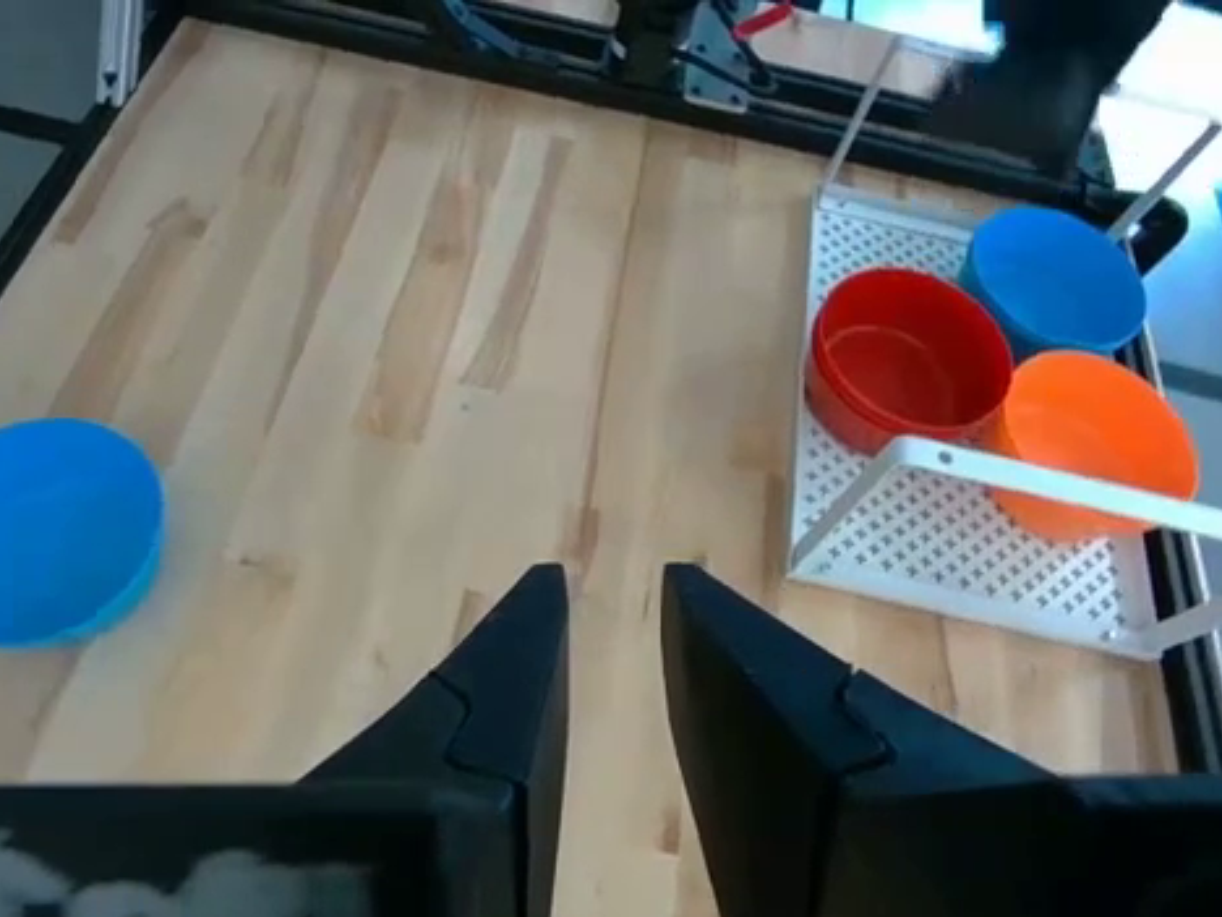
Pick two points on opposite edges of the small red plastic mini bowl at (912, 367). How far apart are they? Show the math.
Actual span: about 12.2 cm
Edges: (810, 361), (1011, 361)
Apparent span = 1011 - 810 = 201 px
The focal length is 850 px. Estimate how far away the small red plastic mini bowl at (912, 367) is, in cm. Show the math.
Depth = focal length * actual span / apparent span = 850 * 12.2 / 201 = 51.6 cm
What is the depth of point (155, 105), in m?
0.607
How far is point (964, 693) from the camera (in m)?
0.467
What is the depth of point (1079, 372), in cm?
52.9
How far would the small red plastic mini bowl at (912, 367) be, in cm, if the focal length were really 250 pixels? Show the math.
Depth = focal length * actual span / apparent span = 250 * 12.2 / 201 = 15.2 cm
